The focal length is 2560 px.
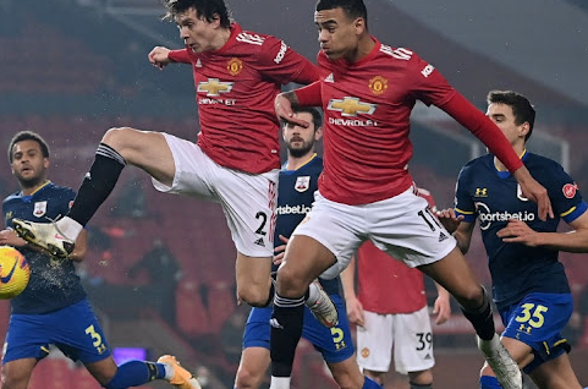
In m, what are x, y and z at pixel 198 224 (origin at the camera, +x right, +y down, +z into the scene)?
(-1.56, 0.49, 41.76)

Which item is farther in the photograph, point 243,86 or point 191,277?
point 191,277

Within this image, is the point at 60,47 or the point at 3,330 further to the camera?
the point at 60,47

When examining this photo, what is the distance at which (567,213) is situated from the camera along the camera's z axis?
1296cm

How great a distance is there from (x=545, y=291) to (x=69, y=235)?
244cm

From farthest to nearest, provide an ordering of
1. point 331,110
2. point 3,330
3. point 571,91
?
point 571,91 → point 3,330 → point 331,110

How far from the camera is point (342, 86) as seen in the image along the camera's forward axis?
12439 mm

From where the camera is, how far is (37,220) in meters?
15.5

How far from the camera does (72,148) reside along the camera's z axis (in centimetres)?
4227

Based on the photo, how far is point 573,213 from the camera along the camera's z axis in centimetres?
1296

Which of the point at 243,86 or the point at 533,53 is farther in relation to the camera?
the point at 533,53

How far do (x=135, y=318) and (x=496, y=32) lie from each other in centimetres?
744

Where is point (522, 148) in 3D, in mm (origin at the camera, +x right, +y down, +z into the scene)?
(1205, -241, 13498)

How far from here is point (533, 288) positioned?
13.1 meters

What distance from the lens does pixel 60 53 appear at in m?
48.0

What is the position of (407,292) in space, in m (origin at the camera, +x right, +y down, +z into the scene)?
(0.88, 0.76, 19.70)

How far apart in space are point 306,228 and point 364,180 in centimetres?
37

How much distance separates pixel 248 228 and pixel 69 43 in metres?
34.8

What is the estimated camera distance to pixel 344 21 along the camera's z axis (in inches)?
482

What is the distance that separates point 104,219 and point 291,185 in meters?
22.1

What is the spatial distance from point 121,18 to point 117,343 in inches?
507

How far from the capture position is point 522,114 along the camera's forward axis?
13415 mm

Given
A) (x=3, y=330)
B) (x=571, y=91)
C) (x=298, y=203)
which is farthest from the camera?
(x=571, y=91)
